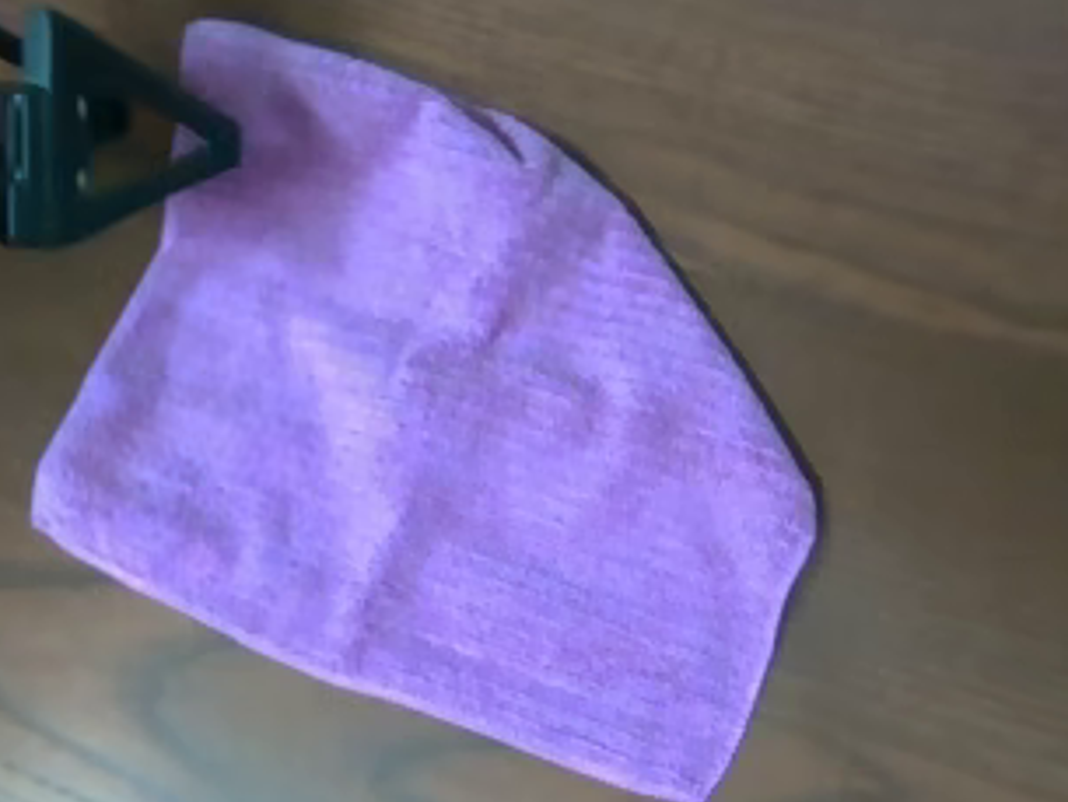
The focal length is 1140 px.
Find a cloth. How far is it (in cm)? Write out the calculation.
Position in the image: (421, 453)
Endpoints: (137, 295), (809, 539)
Size in the image = sqrt((809 - 137)^2 + (539 - 295)^2) = 715 px
True size: about 27.9 cm
Depth = focal length * true size / size in the image = 1140 * 27.9 / 715 = 44.5 cm
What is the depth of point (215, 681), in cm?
42.7
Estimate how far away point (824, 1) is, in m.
0.484
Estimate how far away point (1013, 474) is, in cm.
43.1
